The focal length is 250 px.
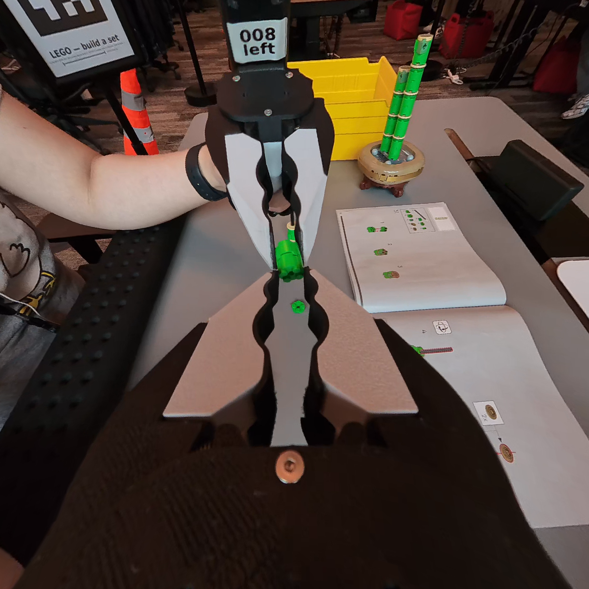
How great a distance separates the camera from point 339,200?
42.0 centimetres

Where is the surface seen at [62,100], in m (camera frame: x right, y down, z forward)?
(-1.652, -1.385, 1.762)

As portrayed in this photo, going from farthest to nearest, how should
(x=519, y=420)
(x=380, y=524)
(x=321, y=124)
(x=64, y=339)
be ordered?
(x=64, y=339), (x=519, y=420), (x=321, y=124), (x=380, y=524)

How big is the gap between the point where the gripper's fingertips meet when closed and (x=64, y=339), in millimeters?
288

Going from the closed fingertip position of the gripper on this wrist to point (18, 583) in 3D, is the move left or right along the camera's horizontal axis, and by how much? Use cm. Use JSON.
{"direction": "left", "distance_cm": 4.3}

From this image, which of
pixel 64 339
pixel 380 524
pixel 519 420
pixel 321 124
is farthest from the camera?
pixel 64 339

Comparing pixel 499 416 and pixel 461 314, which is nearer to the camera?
pixel 499 416

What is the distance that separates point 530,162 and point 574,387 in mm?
316

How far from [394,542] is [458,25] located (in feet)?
13.663

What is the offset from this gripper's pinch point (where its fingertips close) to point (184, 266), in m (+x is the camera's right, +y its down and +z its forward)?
(-0.155, -0.027, 0.200)

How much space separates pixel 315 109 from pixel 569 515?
14.50 inches

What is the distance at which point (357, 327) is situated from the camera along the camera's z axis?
92mm

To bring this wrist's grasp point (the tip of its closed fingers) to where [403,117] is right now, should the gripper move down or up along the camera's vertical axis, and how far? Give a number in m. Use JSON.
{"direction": "up", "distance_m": 0.227}

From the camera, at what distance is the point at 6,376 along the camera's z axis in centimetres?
29.9

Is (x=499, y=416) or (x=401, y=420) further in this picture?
(x=499, y=416)

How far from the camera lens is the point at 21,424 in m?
0.228

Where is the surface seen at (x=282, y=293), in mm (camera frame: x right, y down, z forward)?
(-16, -1, 321)

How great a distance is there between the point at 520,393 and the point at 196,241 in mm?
435

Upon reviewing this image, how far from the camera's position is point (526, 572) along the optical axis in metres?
0.040

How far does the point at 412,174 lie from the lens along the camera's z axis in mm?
380

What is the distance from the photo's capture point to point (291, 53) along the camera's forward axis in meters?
1.546

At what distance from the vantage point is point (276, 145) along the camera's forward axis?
7.91 inches

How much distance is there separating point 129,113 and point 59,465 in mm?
1353

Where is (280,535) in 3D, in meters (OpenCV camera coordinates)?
(-0.002, 0.041, 0.041)

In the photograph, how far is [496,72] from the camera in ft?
7.598

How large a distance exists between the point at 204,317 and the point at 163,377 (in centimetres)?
24.3
